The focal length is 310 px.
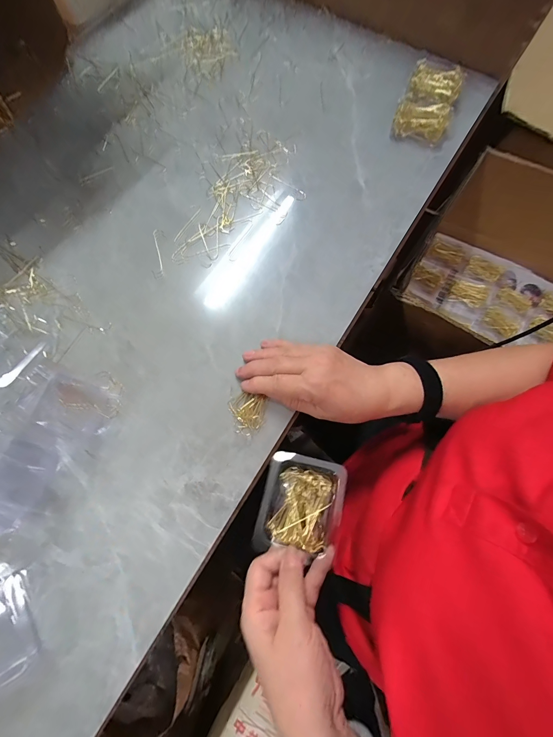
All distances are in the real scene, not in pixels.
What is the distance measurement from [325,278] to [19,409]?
364 millimetres

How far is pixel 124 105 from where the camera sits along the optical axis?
455mm

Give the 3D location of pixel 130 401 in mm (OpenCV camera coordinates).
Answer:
(-156, 35, 333)

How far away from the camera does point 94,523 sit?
302 mm

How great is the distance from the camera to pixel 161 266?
379 mm

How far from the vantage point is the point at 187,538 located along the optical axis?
29.7 centimetres

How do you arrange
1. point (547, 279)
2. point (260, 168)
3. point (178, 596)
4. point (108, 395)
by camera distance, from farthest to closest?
point (547, 279)
point (260, 168)
point (108, 395)
point (178, 596)

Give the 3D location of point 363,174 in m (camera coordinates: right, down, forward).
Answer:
(0.114, -0.255, 0.411)

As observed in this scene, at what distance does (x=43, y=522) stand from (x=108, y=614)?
4.14 inches

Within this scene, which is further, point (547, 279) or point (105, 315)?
point (547, 279)

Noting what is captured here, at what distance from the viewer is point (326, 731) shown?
0.668 ft

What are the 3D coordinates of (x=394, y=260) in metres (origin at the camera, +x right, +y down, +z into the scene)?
(0.151, -0.138, 0.401)

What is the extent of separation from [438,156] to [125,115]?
442 mm

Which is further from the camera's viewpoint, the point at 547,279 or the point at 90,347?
the point at 547,279

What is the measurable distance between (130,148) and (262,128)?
0.186m

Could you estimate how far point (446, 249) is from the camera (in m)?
0.672

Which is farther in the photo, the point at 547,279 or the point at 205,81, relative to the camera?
the point at 547,279

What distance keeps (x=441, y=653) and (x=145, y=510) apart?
25.6 cm

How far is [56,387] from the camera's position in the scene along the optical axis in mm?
333

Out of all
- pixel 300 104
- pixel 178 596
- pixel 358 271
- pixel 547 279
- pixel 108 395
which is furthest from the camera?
pixel 547 279

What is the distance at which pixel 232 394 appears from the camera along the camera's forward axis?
33.1 centimetres

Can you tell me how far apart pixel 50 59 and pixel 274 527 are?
0.740 meters

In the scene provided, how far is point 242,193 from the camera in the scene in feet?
1.342
